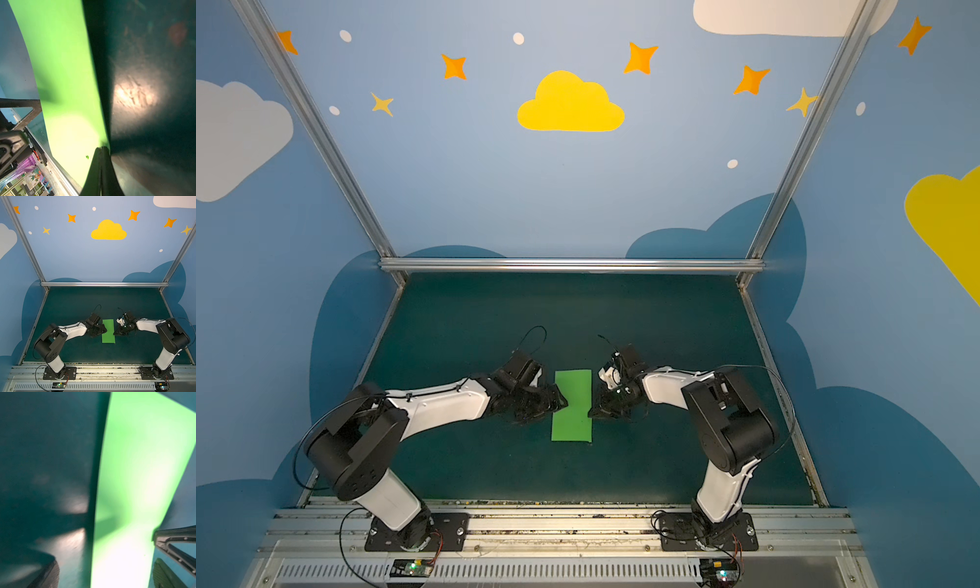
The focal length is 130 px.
> How far forward must the end effector still travel before its fingertips come level with the paper at (138, 477)? Reply in plain English.
It's 4.1 cm.
> how to center the jaws on the paper at (138, 477)? left or right, up or down, how much
Reply in plain English.
About 3.0 cm to the right and 4.4 cm up.
